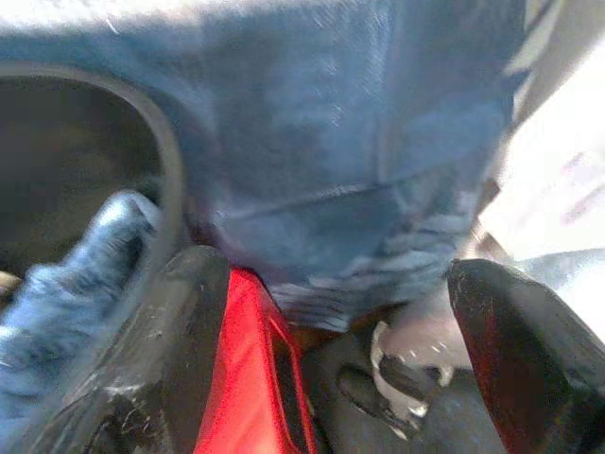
The camera sees pixel x=287, y=286 at a depth of 58.6 centimeters.
The camera sees pixel x=526, y=393 at a depth of 6.9 centimeters.
The camera sees pixel x=248, y=37 at a depth of 28.5 centimeters.
The camera sees pixel x=410, y=350 at a depth of 48.3 centimeters.
The camera sees pixel x=333, y=113 at a depth of 37.7 centimeters.
The camera sees pixel x=435, y=162 at a depth of 48.1 centimeters.
Pixel x=501, y=420 lies at roughly 7.6 centimeters from the camera.
A straight line from pixel x=501, y=420 to pixel x=287, y=286 would be 51.7 centimeters long.
